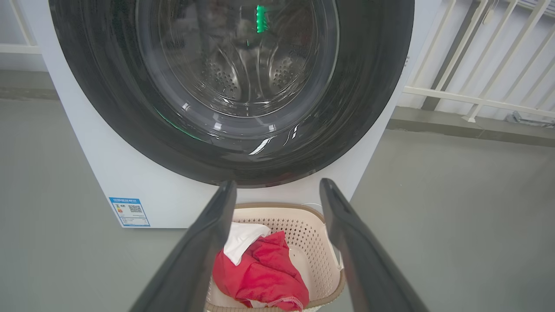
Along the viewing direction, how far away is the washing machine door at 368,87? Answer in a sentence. The camera is separated from the washing machine door at 368,87 by 35.2 cm.
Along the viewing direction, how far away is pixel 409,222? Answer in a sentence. The camera is separated from pixel 409,222 by 80.5 cm.
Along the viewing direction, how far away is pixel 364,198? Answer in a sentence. The camera is separated from pixel 364,198 by 88.0 cm.
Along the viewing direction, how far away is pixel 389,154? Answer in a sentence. The camera is separated from pixel 389,154 by 122.2 cm.
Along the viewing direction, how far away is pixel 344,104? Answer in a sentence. The camera is separated from pixel 344,104 by 37.5 cm.
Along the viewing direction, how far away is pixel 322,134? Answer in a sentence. The camera is separated from pixel 322,134 by 41.4 cm.
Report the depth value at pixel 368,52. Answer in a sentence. From where the picture was taken, pixel 368,52 is about 32.4 cm away.
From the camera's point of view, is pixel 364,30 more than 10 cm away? yes
